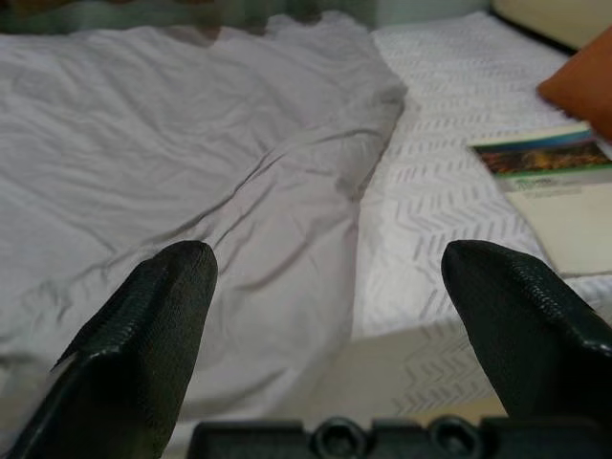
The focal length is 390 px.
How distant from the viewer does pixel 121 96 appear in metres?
0.762

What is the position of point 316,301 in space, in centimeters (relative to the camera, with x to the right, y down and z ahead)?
(1.0, 7.6, 39.2)

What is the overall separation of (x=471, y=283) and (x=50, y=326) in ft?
1.183

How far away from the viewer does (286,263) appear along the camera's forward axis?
40.7 cm

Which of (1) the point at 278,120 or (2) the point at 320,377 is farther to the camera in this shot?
(1) the point at 278,120

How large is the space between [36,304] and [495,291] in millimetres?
390

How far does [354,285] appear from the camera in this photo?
1.362 feet

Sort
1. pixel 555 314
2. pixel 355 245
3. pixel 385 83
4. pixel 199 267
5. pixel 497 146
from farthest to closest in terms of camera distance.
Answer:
pixel 385 83 > pixel 497 146 > pixel 355 245 > pixel 199 267 > pixel 555 314

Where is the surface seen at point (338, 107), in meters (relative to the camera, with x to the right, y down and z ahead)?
(0.057, -0.211, 0.692)

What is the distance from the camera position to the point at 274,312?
0.383 meters

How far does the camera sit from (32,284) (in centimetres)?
42.5

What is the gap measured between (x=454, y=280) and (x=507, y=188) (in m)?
0.512

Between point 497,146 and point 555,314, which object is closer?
point 555,314

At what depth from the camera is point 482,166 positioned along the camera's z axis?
58.8cm

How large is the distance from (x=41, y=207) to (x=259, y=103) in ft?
1.301

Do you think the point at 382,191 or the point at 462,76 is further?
the point at 462,76

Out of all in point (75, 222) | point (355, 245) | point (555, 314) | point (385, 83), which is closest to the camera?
point (555, 314)

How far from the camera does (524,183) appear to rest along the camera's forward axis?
55.3cm

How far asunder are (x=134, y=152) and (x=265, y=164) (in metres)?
0.245

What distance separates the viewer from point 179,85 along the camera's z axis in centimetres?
79.8

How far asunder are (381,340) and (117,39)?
970 millimetres

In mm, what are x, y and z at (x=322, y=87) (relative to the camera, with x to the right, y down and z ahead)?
(33, -272, 762)

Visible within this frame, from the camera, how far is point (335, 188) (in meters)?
0.448
